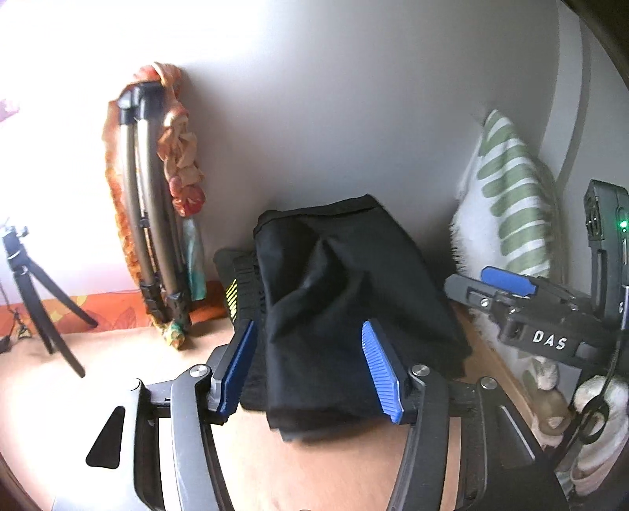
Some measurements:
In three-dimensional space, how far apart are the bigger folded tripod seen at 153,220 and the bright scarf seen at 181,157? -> approx. 0.064m
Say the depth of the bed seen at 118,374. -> approx. 0.190m
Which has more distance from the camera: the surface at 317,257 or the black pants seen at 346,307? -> the surface at 317,257
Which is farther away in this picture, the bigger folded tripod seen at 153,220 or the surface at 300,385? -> the bigger folded tripod seen at 153,220
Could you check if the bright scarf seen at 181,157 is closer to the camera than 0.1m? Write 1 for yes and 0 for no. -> 0
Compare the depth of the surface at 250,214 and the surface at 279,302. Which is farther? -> the surface at 250,214
